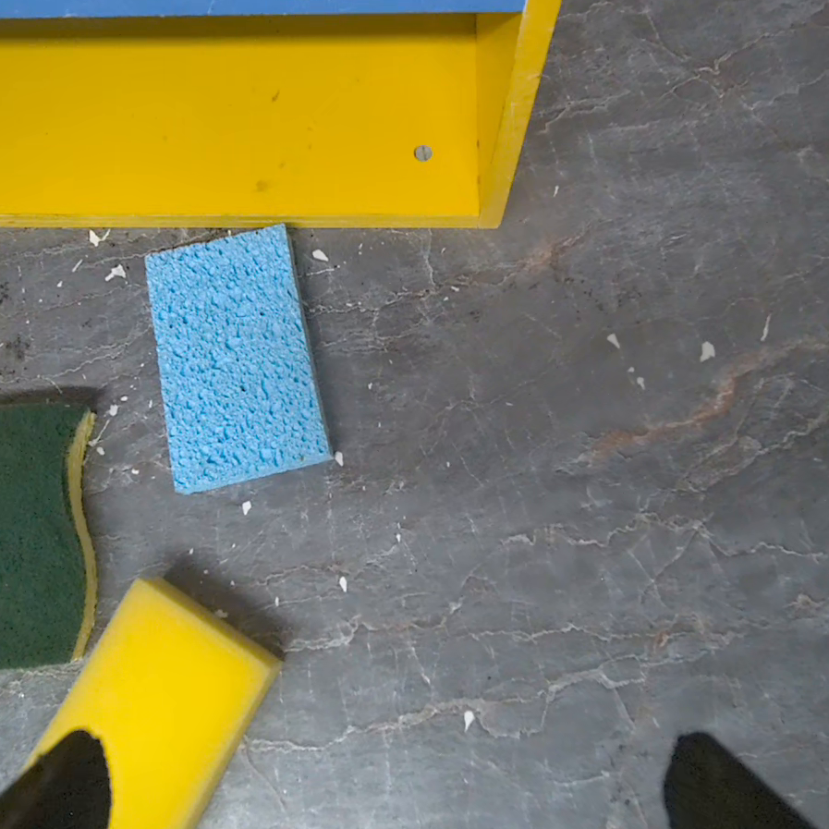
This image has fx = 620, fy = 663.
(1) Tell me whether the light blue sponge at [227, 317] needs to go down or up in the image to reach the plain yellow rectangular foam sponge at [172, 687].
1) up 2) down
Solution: 2
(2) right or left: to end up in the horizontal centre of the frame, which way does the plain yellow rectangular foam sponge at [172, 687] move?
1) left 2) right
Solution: 2
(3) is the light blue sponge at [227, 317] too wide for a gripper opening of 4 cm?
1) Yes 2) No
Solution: 1
